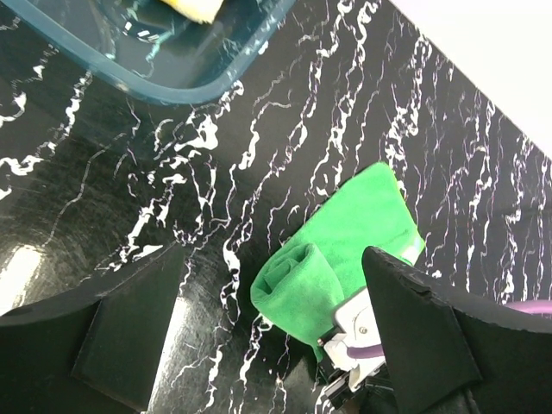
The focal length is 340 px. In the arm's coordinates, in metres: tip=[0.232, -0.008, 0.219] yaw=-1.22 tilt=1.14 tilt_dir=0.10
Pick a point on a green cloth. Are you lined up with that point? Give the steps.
Green cloth: pixel (315, 272)
Where the gripper would land if it went straight down: (171, 268)
Offset right in the image ≈ 0.136 m
Offset up in the image ≈ -0.002 m
Image right, in the arm's axes = (cos(yaw), sin(yaw)) = (cos(-1.22), sin(-1.22)) = (0.344, -0.939)
Image up, in the arm's axes = (-sin(yaw), cos(yaw)) = (0.939, 0.344)
Move = offset right · image right + offset up · image up = 0.136 · (0.344, -0.939) + (-0.002) · (0.939, 0.344) = (0.045, -0.128) m
Target = tip + move = (0.232, -0.008) + (0.045, -0.128) = (0.277, -0.136) m
Distance to move = √(0.045² + (-0.128)²) = 0.136 m
Lined up (within 0.02 m)? 0.136 ≥ 0.02, so no
